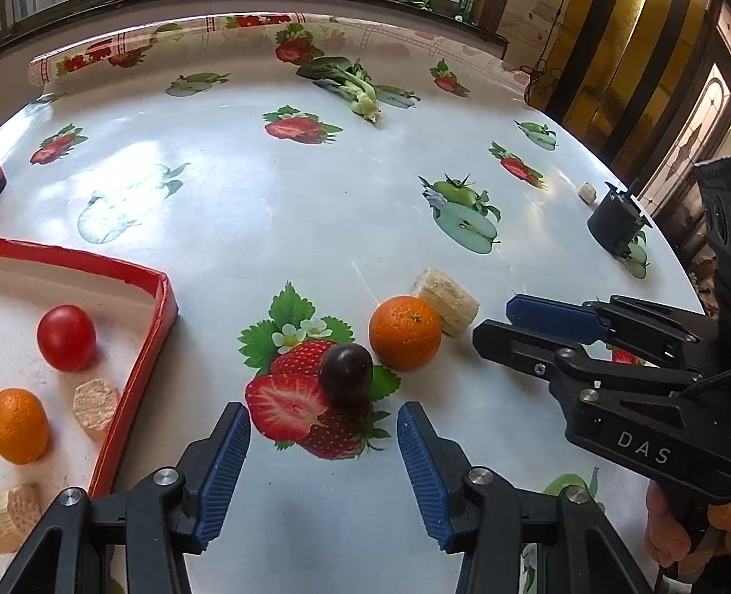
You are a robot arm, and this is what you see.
Prompt: What distance separates pixel (348, 429) from the camera? (in centimeters) A rough figure will do. Say it as you would aloud.
Response: Fifteen centimetres.

Prompt: How much extra depth does pixel (165, 243) have over pixel (312, 487)? (in centimeters) A rough figure will do. Say it as you would aloud.
Response: Six centimetres.

Prompt: What depth would a depth sensor at the camera report for pixel (440, 87)? (in centimeters) A rough figure will do. Say it as you would aloud.
Response: Fifty centimetres.

Prompt: From the camera, how far is pixel (231, 381)? (in centimeters) A rough figure will do. Say it as you would aloud.
Response: Fifteen centimetres.

Prompt: Depth reading at pixel (578, 161)? (in centimeters) A rough figure will do. Say it as you would aloud.
Response: Forty-four centimetres.

Prompt: If I'm looking through this camera, how far away is pixel (238, 381)? (in centimeters) A rough figure will do. Say it as you would aloud.
Response: Fifteen centimetres.

Prompt: Pixel (348, 429) is how far from pixel (578, 161)? (in centimeters) A rough figure will do. Say it as you would aloud.
Response: Fifty-four centimetres.

